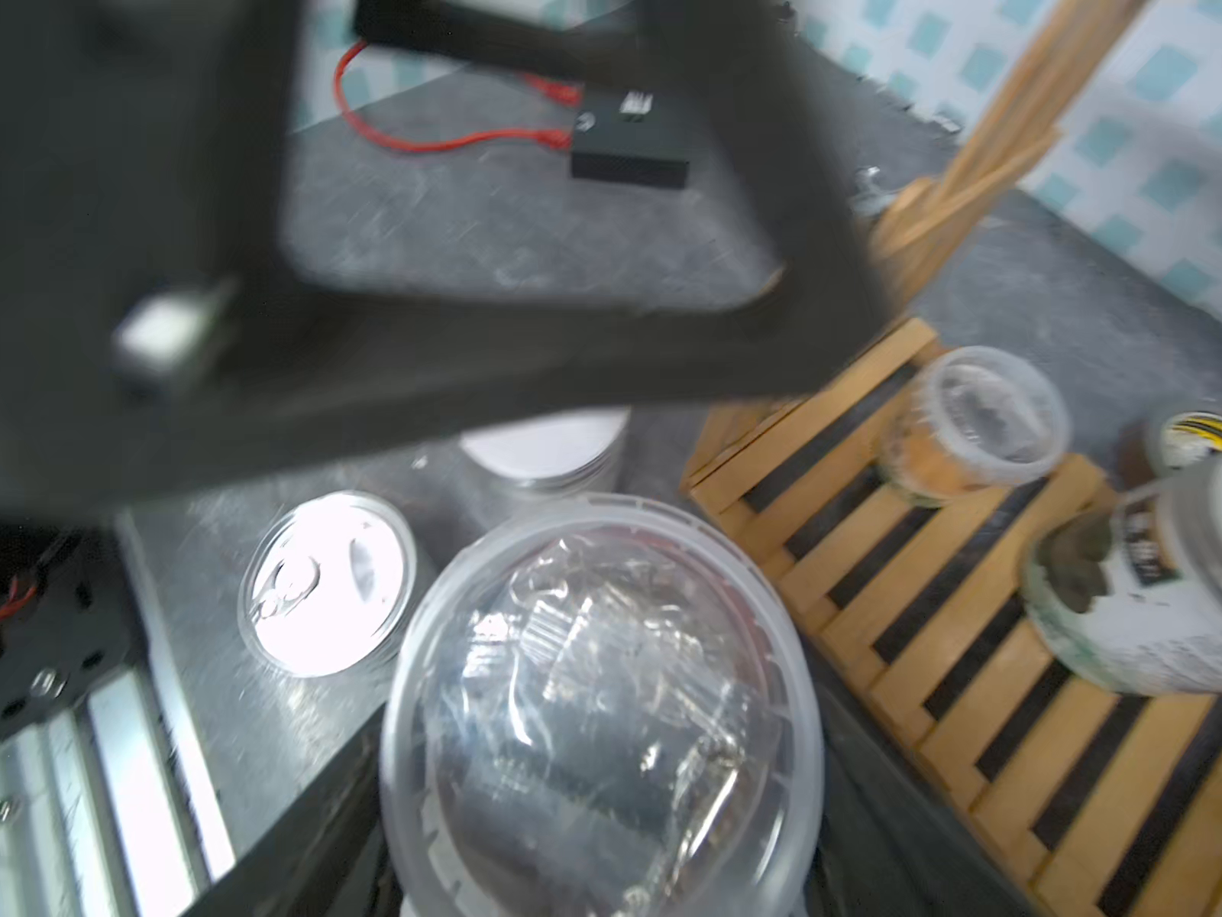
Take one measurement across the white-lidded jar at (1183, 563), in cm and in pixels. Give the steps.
Actual span ≈ 9.5 cm
Endpoints: (1181, 473), (1187, 690)
Apparent span = √((1187 - 1181)² + (690 - 473)²) = 217 px
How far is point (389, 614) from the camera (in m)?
0.227
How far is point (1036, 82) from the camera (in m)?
0.208
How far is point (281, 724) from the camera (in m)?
0.259
